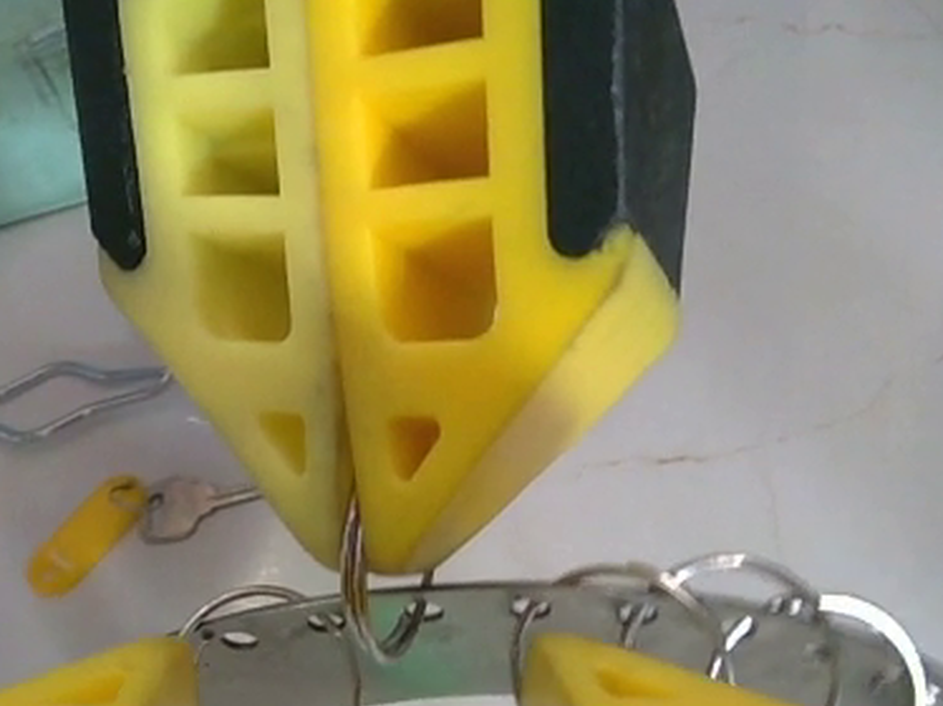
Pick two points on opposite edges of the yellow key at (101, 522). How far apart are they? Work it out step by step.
Physical size ≈ 4.8 cm
Opposite edges: (35, 590), (140, 484)
Size in the image = √((140 - 35)² + (590 - 484)²) = 149 px
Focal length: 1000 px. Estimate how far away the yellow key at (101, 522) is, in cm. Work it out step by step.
Depth = focal length · physical size / size in the image = 1000 · 4.8 / 149 = 32.2 cm
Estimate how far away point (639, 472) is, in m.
0.298
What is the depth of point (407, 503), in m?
0.087
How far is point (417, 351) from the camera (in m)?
0.084
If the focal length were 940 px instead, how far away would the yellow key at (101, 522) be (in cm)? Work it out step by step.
Depth = focal length · physical size / size in the image = 940 · 4.8 / 149 = 30.3 cm
